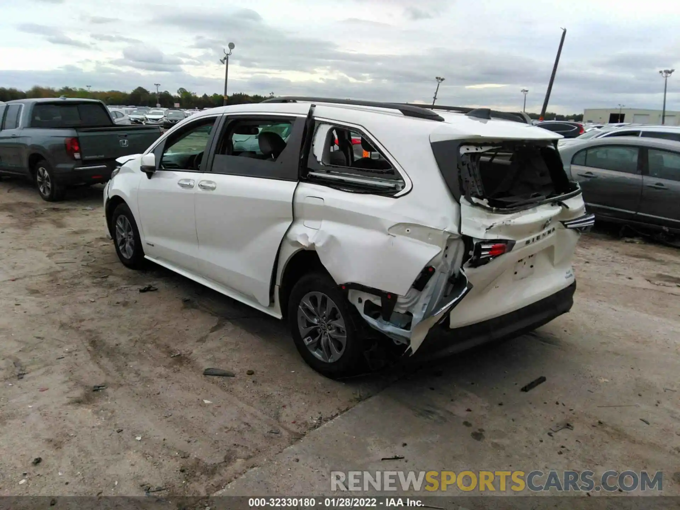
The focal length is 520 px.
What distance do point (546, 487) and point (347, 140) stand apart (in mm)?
2579

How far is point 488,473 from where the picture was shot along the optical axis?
2.89 meters

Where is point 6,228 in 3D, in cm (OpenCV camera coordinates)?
(-510, -40, 794)

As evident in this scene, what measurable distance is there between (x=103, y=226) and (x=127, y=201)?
3074 millimetres

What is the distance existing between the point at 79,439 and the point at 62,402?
0.48m

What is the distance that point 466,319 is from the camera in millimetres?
3299

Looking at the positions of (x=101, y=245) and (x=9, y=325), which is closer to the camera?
(x=9, y=325)

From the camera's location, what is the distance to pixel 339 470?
288cm

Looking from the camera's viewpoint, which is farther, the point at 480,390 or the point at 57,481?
the point at 480,390

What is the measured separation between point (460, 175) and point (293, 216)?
127cm

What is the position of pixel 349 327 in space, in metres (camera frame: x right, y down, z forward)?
(0.06, 0.48, 3.44)

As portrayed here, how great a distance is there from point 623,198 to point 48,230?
8.94 m

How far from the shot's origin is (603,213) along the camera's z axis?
841 centimetres

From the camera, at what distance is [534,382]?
3.82 metres

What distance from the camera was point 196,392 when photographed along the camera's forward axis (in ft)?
11.8

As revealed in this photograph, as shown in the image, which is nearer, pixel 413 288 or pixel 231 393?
pixel 413 288

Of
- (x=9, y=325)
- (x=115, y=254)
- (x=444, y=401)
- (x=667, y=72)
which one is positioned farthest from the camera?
(x=667, y=72)

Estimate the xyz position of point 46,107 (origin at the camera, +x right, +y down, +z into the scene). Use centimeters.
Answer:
(-578, -291, 1025)

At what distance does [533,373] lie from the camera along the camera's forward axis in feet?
13.0

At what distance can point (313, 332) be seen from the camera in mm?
3785

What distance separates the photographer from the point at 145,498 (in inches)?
103

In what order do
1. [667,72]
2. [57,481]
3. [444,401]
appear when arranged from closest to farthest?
[57,481] < [444,401] < [667,72]

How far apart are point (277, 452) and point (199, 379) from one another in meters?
1.04
